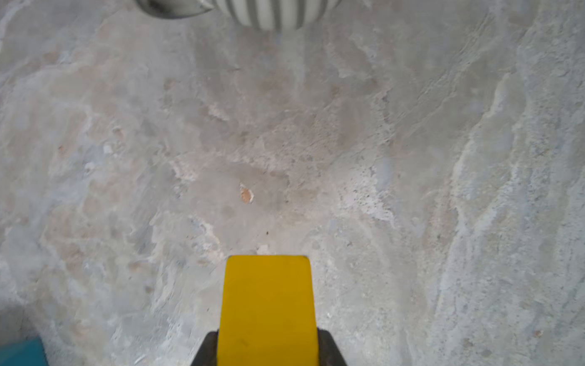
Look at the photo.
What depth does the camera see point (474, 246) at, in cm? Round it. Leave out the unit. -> 19
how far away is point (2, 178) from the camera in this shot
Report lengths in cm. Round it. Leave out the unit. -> 17
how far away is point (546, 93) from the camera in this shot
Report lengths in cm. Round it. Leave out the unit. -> 19
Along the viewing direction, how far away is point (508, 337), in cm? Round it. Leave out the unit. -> 19
